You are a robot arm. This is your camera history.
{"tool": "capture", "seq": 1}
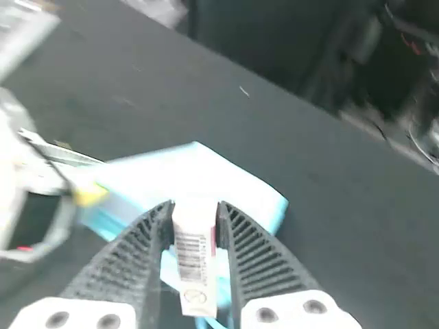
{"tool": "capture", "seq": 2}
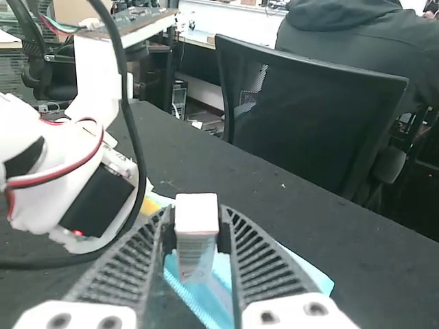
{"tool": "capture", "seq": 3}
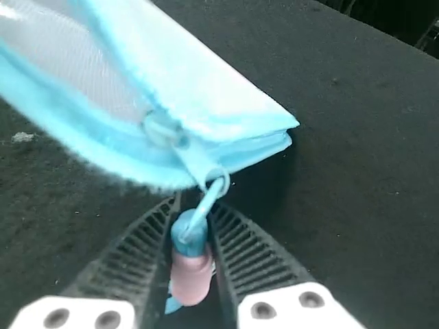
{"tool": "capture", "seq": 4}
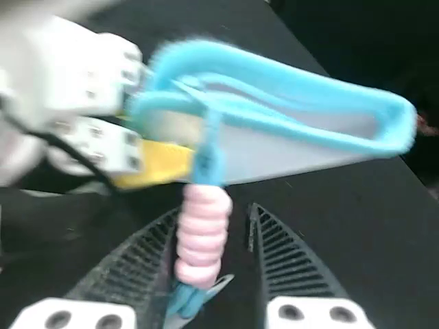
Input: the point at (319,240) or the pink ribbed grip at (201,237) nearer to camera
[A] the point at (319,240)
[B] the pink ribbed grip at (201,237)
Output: [B] the pink ribbed grip at (201,237)
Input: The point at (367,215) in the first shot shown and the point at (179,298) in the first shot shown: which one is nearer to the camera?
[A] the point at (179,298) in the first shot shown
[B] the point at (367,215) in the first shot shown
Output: [A] the point at (179,298) in the first shot shown
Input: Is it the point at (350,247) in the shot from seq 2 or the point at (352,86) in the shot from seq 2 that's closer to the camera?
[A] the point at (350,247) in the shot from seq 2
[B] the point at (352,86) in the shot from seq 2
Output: [A] the point at (350,247) in the shot from seq 2
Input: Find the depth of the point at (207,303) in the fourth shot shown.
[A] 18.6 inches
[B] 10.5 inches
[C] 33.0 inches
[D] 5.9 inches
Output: [B] 10.5 inches
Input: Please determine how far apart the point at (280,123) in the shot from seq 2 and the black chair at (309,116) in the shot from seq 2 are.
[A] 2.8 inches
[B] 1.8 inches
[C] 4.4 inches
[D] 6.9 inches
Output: [A] 2.8 inches
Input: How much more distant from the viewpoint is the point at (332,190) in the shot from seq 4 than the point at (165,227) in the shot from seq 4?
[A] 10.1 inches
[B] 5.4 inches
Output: [A] 10.1 inches
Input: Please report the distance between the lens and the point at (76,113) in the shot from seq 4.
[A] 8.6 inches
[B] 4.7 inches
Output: [B] 4.7 inches
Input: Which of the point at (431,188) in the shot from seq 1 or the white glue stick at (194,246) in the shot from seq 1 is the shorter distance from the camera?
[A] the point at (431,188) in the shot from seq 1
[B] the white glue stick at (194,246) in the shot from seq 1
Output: [B] the white glue stick at (194,246) in the shot from seq 1
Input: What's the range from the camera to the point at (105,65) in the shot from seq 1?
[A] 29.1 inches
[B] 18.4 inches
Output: [B] 18.4 inches
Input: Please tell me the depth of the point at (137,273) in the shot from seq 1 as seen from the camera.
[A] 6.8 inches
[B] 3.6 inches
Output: [B] 3.6 inches
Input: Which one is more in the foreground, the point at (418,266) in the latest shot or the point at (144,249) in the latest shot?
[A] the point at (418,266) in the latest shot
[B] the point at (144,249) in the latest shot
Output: [B] the point at (144,249) in the latest shot
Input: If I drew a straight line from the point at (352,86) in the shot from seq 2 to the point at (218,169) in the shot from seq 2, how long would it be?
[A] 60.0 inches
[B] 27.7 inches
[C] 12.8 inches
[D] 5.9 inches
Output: [C] 12.8 inches
